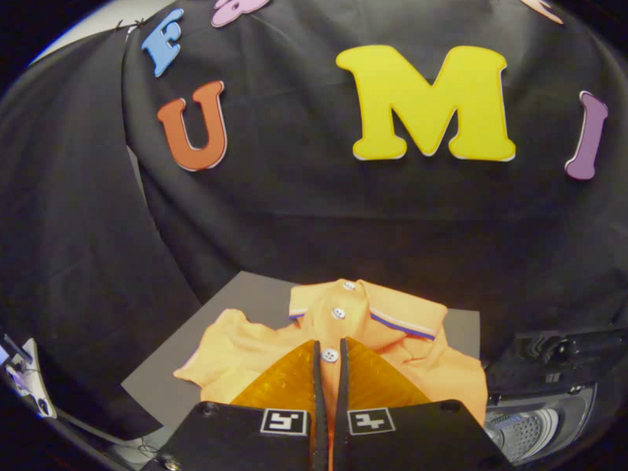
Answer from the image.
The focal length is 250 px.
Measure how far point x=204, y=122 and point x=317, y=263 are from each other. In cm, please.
63.4 centimeters or so.
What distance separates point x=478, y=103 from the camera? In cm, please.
Close to 35.3 centimeters.
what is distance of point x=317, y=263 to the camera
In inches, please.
Point x=317, y=263 sits about 31.0 inches away.
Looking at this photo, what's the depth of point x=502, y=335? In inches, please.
Maybe 27.3 inches.
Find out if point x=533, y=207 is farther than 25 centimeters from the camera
yes
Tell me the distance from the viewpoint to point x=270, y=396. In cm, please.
Approximately 7.9 centimeters.
